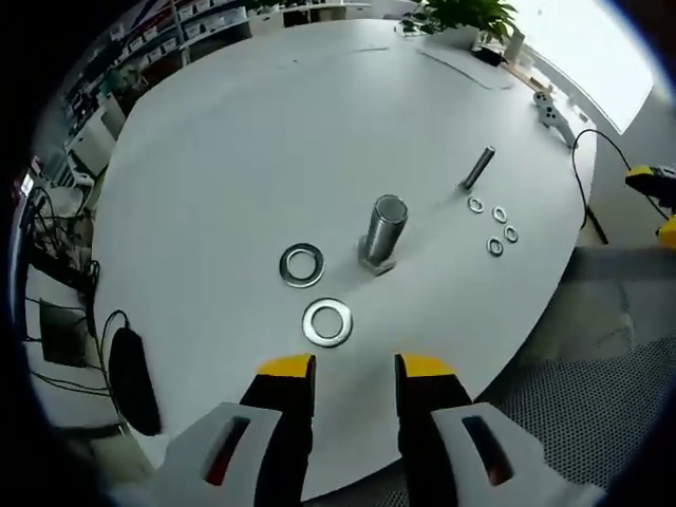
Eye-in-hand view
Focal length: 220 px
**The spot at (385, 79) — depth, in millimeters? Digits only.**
293

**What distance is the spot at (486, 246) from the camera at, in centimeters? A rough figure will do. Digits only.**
18

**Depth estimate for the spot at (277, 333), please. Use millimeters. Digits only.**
153

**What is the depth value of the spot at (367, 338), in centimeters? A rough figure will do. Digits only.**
15

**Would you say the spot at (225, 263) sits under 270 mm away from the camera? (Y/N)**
Y.

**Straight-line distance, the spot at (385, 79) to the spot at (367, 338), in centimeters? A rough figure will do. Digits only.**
39

